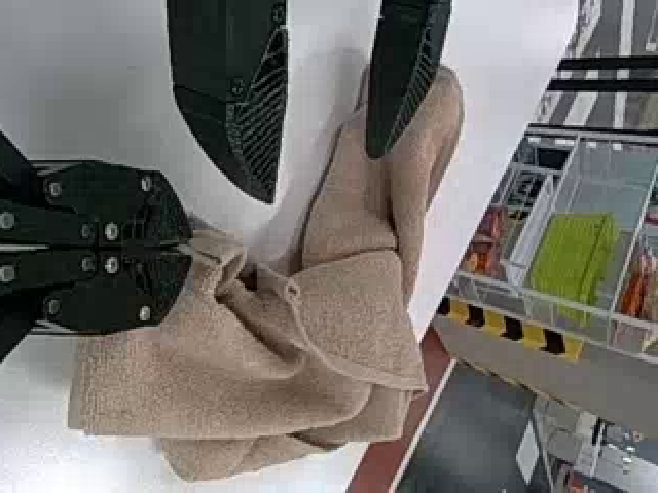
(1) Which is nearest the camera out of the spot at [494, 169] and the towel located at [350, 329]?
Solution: the towel located at [350, 329]
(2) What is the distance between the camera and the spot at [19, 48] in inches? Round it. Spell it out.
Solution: seven inches
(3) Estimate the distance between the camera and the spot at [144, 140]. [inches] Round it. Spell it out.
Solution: nine inches
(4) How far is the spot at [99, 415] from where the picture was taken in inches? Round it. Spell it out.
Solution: eight inches
